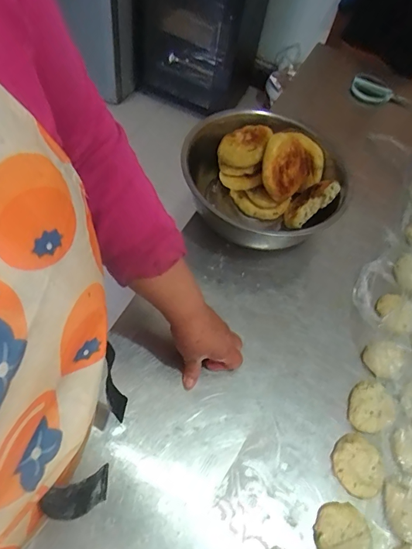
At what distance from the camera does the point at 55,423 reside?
27.2cm

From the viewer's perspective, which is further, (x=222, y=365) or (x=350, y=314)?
(x=350, y=314)

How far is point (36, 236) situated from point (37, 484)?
0.527 ft

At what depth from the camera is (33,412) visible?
23.6 cm

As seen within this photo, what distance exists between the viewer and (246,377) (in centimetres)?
59.1

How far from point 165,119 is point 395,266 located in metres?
1.749

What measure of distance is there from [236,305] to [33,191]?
0.463 metres

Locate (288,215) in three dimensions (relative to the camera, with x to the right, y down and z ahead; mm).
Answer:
(151, -108, 739)

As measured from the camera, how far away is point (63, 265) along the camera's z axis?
24.4cm

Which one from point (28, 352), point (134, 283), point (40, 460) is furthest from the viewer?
point (134, 283)

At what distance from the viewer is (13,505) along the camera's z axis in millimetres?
250

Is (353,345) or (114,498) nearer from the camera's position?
(114,498)

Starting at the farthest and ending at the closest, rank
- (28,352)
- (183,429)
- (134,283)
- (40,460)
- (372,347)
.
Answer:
(372,347) → (183,429) → (134,283) → (40,460) → (28,352)

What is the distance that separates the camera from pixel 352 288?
2.300 feet

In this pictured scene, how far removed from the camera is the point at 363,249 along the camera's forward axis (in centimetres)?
77.3

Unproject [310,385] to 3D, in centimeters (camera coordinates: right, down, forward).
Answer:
(15.3, 16.2, 59.4)

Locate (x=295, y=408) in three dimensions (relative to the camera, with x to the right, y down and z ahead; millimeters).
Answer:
(128, 191, 581)

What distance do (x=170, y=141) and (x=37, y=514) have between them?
208.1 centimetres

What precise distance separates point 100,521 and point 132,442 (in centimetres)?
9.2

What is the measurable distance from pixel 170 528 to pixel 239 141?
0.605 metres

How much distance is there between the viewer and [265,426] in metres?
0.563

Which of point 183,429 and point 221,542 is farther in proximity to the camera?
point 183,429

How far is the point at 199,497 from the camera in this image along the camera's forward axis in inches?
19.73
